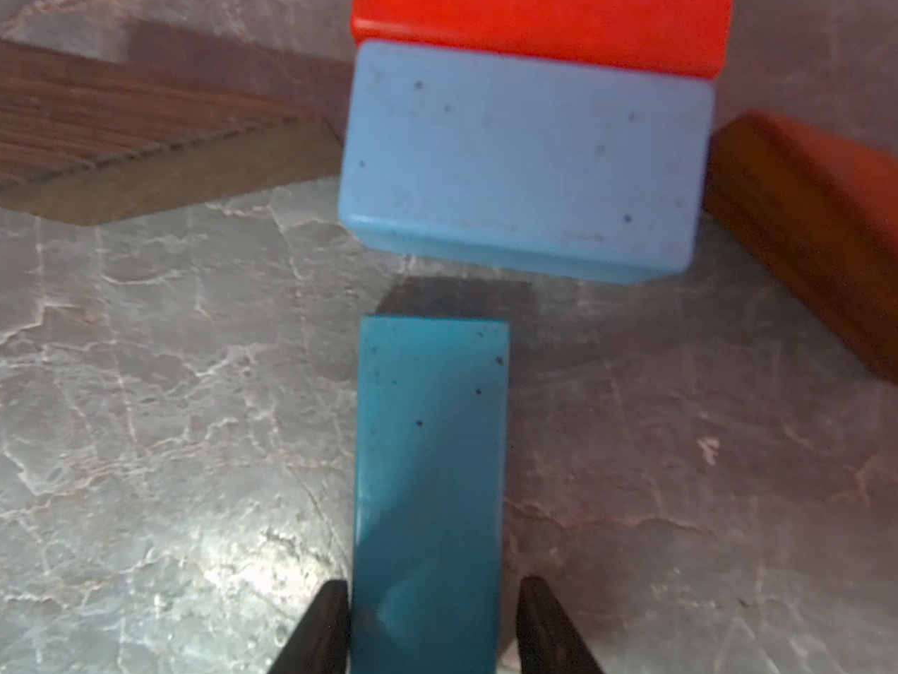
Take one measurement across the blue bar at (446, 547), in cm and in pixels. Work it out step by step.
True size ≈ 2.8 cm
Edges: (355, 544), (500, 549)
Apparent size = sqrt((500 - 355)^2 + (549 - 544)^2) = 145 px
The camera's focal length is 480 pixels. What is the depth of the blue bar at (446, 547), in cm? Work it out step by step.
Distance from the camera = focal length * true size / apparent size = 480 * 2.8 / 145 = 9.3 cm
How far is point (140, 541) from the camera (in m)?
0.111
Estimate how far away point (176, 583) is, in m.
0.111
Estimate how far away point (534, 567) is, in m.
0.106
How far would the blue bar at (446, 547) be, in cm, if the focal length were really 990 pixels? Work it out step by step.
Distance from the camera = focal length * true size / apparent size = 990 * 2.8 / 145 = 19.1 cm
